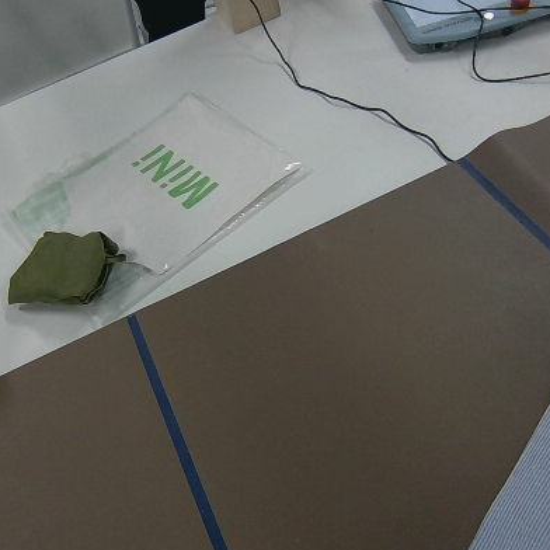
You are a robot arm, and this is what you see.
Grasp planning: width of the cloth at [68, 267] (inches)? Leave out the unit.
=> 4.8
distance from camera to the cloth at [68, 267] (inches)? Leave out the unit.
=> 32.6
